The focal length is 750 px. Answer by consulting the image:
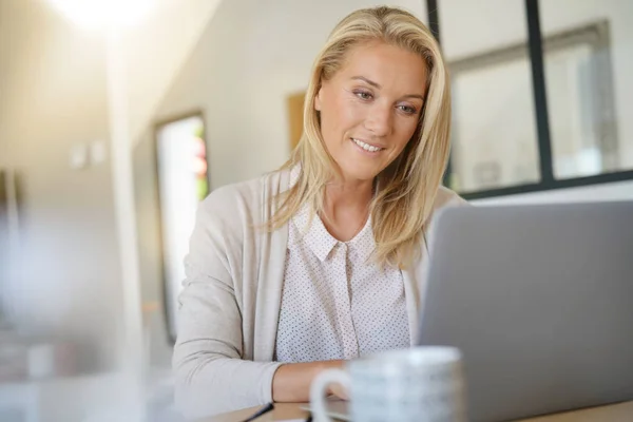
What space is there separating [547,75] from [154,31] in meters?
2.30

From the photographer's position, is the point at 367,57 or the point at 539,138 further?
the point at 539,138

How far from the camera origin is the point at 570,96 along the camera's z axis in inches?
128

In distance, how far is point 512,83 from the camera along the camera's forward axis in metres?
3.38

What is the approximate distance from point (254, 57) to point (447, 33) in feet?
3.78

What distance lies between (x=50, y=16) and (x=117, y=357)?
1951 millimetres

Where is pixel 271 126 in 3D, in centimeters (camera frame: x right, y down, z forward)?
(-24, -46, 411)

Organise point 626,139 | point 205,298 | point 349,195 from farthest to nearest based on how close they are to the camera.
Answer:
point 626,139 → point 349,195 → point 205,298

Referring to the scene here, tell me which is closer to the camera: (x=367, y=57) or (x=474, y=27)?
(x=367, y=57)

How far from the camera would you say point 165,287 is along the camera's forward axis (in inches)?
173

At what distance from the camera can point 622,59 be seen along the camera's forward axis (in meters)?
3.12

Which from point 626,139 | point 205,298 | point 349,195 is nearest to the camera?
point 205,298

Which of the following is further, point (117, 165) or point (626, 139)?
point (117, 165)

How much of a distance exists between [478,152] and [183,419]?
267cm

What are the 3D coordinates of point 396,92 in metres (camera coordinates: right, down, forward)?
(0.14, -0.21, 1.31)

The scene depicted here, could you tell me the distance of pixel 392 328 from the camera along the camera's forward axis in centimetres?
127

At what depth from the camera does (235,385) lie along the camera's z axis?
102 centimetres

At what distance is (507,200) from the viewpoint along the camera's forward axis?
3432mm

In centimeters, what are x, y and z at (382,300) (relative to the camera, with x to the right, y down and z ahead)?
(11, 15, 129)

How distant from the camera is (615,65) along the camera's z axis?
314cm

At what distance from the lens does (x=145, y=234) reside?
4383 millimetres

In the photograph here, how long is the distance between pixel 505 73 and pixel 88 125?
90.6 inches

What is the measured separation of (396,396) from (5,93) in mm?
4052
